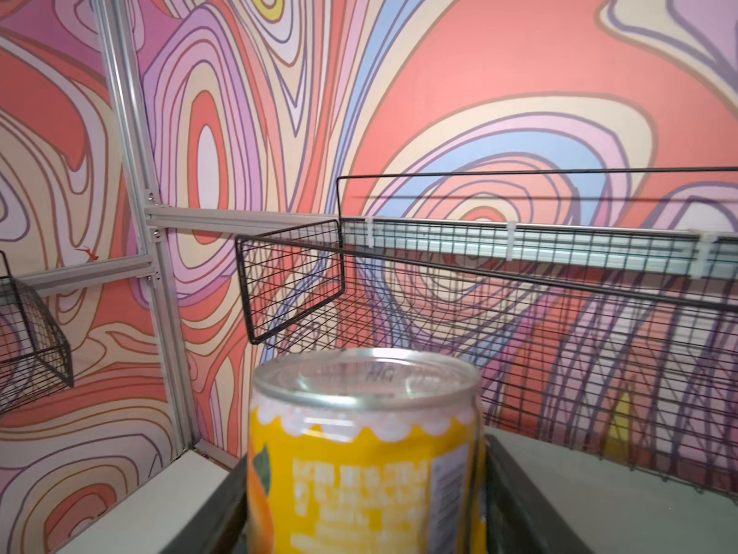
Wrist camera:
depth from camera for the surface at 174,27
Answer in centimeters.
48.7 cm
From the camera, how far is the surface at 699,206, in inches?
10.1 in
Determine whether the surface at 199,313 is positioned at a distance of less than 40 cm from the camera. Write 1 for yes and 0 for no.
0
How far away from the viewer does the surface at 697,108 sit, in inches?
9.7 in
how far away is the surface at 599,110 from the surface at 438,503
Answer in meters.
0.342 m
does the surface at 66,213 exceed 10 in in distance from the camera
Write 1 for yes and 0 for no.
1
